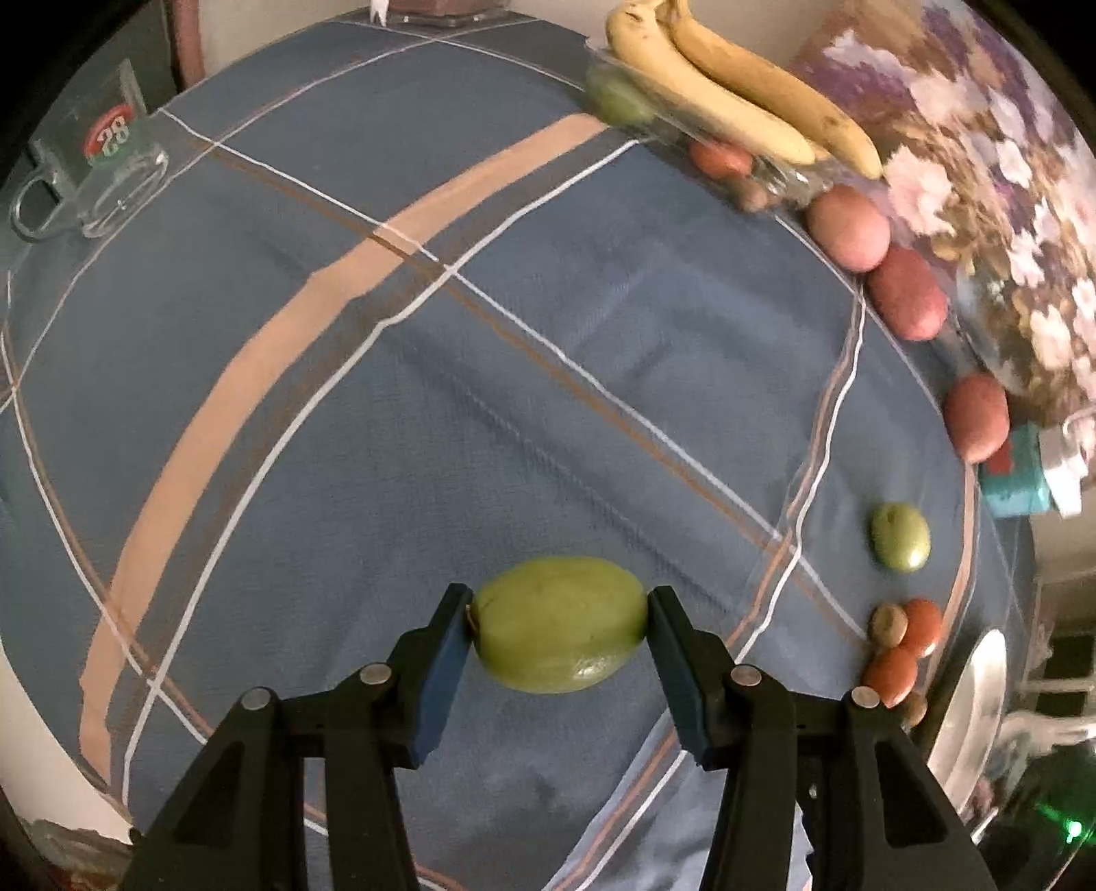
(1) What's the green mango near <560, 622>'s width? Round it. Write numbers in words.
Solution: Two inches.
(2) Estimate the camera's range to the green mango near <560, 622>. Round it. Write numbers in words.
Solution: Four inches.
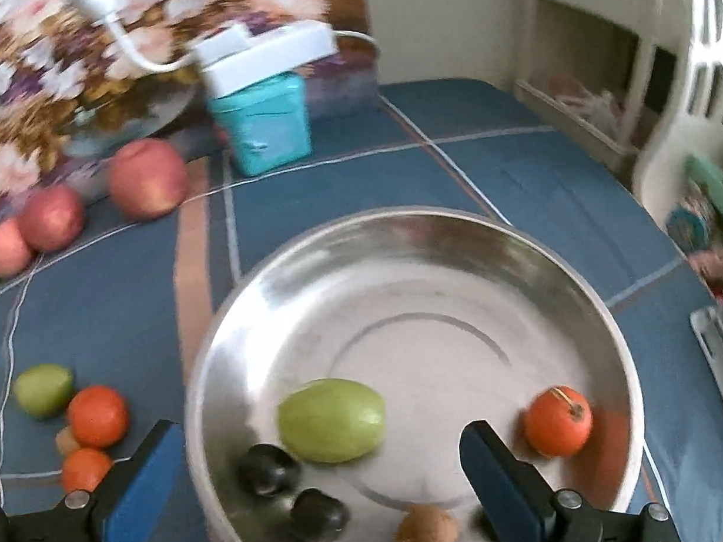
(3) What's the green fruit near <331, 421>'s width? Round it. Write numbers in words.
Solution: Two inches.
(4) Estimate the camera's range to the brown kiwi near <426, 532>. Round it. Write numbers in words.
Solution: Five inches.
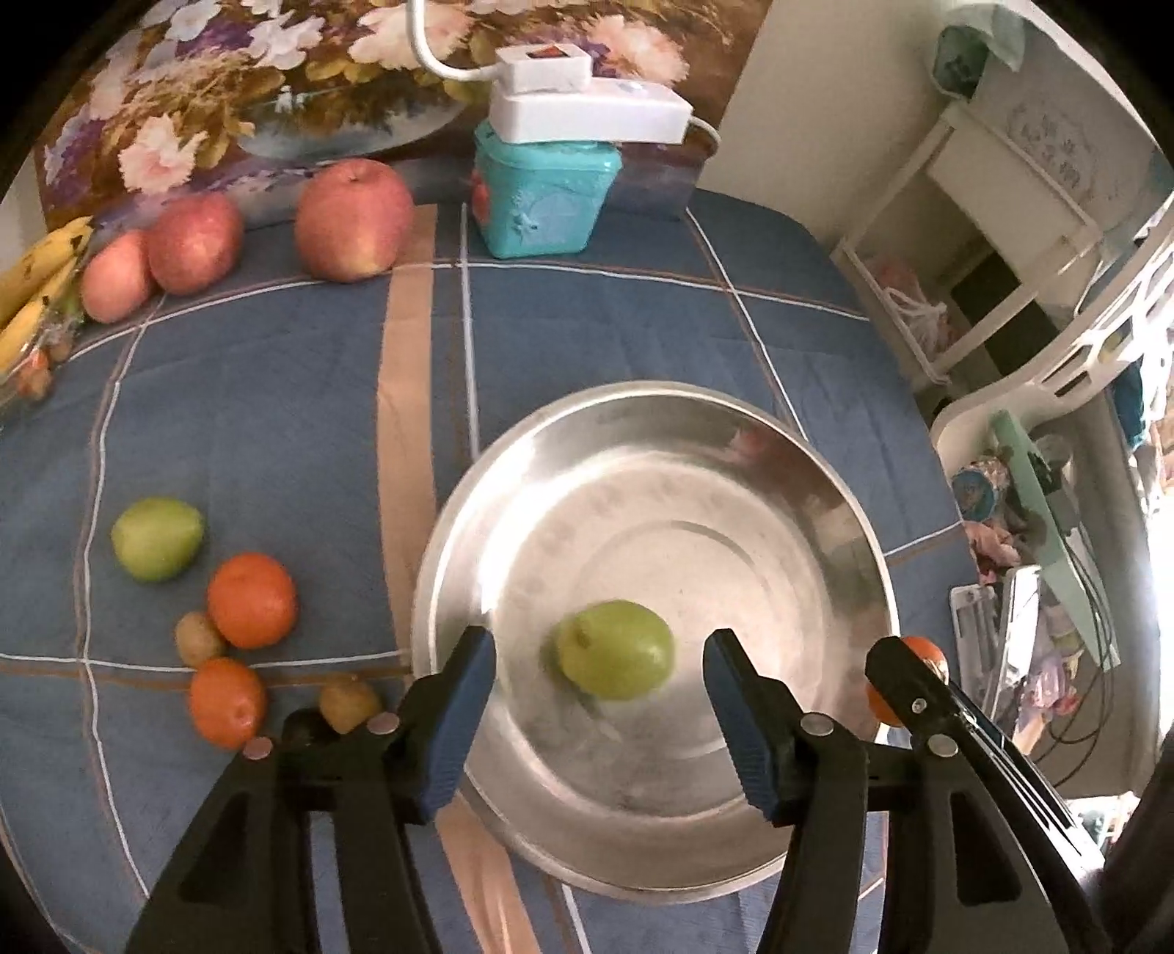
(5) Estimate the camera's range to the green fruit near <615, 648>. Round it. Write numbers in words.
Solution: Six inches.
